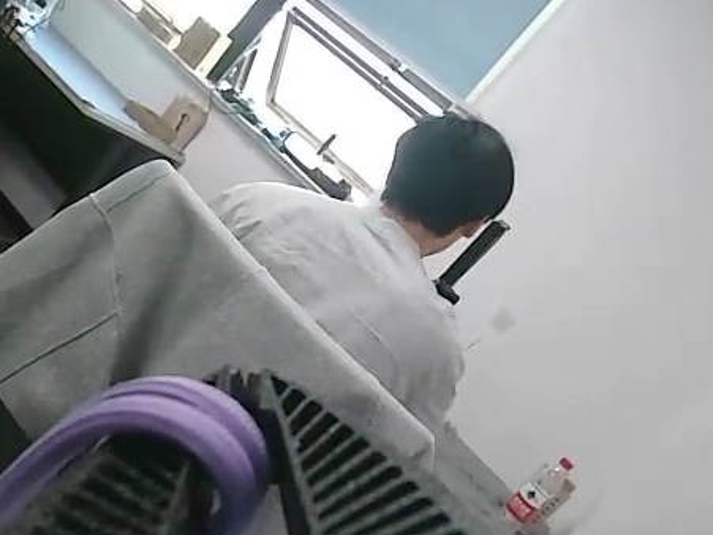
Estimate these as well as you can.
depth of the point at (29, 247) - 81 cm
the point at (402, 35) distance to camera - 226 cm
true distance the point at (402, 35) to the point at (340, 26) - 23 cm
the point at (596, 165) depth - 199 cm
the point at (97, 225) z distance from camera - 80 cm
